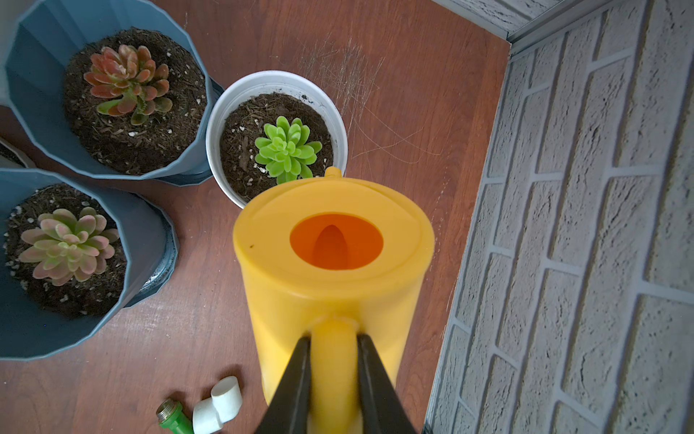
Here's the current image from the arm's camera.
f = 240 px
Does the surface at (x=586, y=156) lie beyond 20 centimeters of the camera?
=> yes
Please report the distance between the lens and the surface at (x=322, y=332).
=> Its depth is about 7.0 centimeters.
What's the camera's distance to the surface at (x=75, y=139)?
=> Its depth is about 21.4 centimeters.
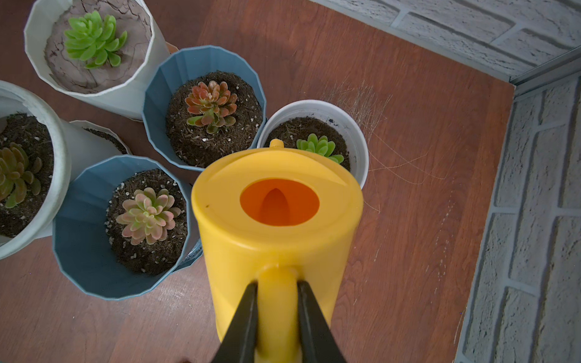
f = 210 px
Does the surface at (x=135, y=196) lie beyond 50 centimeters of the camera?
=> no
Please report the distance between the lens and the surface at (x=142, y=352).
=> Its depth is about 30.8 centimeters.
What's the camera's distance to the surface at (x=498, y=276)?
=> Its depth is about 38.7 centimeters.
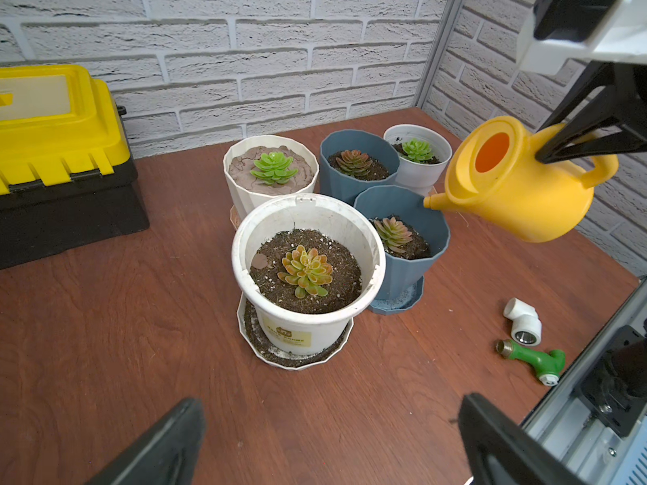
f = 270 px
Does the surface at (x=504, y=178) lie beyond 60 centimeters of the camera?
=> no
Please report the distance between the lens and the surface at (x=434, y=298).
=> Its depth is about 44.4 centimeters.
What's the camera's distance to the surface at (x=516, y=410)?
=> Its depth is about 35.6 centimeters.
